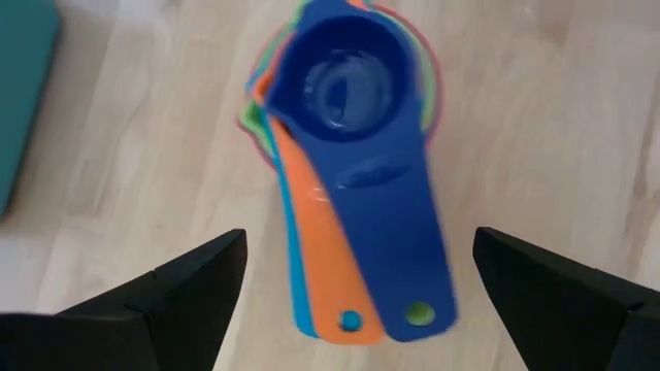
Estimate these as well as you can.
Picture a shutter sliding down over the image from the top. Which gets covered first: the measuring cups at pixel <345, 93> or the flat handles at pixel <361, 259>?
the measuring cups
Trimming the picture strip by strip from its top, does the flat handles at pixel <361, 259> survive longer than the measuring cups at pixel <345, 93>?
yes
